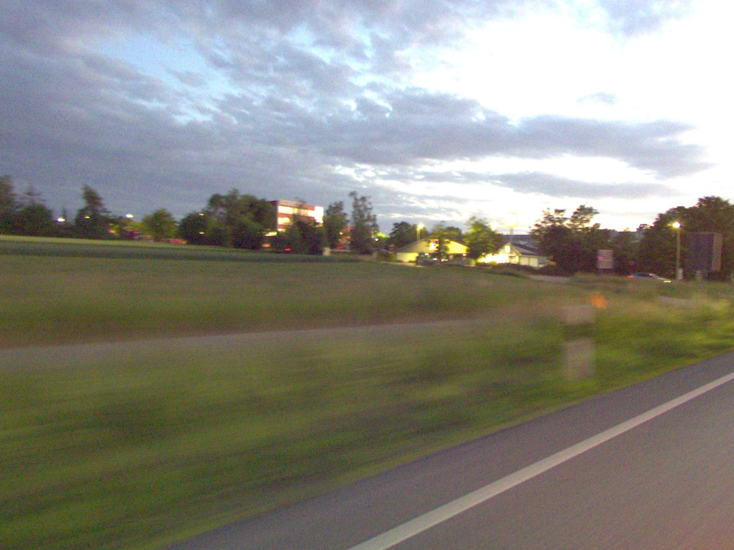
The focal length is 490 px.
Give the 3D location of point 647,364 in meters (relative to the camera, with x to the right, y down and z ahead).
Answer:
(4.95, 1.51, 8.39)

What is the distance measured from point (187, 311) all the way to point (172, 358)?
502 cm

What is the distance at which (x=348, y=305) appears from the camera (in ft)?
44.6

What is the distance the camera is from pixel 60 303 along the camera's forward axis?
9467 mm

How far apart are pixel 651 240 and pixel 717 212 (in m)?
9.50

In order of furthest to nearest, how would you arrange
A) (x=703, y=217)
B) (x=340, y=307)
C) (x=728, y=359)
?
(x=703, y=217)
(x=340, y=307)
(x=728, y=359)

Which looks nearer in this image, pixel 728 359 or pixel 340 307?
pixel 728 359

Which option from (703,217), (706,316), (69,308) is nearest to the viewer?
(69,308)

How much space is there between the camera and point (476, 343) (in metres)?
8.75

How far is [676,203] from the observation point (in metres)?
73.3

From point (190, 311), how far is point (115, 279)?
14507 millimetres

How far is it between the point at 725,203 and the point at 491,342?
8094cm

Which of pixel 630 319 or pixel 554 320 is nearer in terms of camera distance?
pixel 554 320

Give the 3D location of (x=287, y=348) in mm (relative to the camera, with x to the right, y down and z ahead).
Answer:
(-1102, 985, 6831)

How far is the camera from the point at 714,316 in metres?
16.5

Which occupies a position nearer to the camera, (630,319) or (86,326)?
(86,326)

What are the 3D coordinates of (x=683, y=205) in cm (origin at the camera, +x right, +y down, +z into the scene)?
(4768, -1003, 7172)

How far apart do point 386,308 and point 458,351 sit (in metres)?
6.71

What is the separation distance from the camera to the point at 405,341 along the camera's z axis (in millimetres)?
8279

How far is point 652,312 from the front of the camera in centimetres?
1268

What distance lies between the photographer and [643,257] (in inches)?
2886

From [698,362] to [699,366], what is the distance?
0.42 metres

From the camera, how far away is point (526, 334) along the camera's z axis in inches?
351
